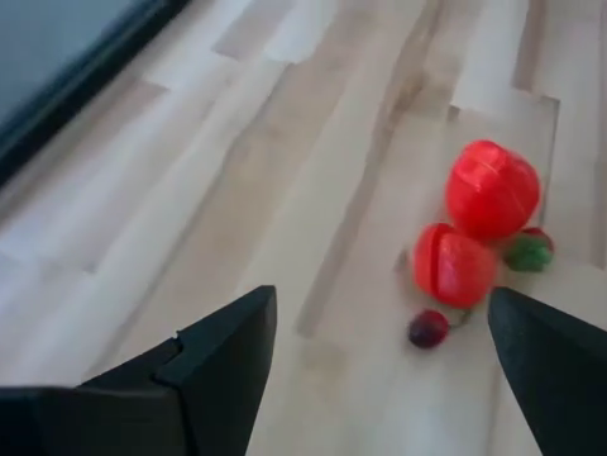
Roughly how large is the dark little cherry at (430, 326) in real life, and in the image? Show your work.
Real size ~ 2.3 cm
Edge pixels: (413, 344), (442, 315)
Size in the image = sqrt((442 - 413)**2 + (344 - 315)**2) = 41 px
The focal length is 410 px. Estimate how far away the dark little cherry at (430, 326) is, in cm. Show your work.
Distance = focal length * real size / size in the image = 410 * 2.3 / 41 = 23.0 cm
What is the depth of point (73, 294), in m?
0.249
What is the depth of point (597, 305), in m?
0.255
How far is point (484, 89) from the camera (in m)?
0.354
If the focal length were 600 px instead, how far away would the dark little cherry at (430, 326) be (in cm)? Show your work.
Distance = focal length * real size / size in the image = 600 * 2.3 / 41 = 33.7 cm
